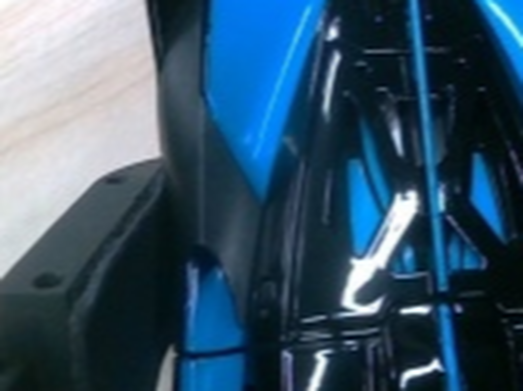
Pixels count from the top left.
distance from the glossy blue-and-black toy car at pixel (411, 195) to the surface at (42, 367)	42 millimetres
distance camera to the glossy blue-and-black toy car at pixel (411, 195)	78 millimetres
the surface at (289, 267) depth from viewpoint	78 millimetres
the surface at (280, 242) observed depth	79 millimetres
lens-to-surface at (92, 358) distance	69 millimetres
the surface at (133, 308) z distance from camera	78 millimetres
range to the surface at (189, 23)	84 millimetres
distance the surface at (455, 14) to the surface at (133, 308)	51 millimetres
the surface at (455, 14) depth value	79 millimetres
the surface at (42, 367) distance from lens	68 millimetres
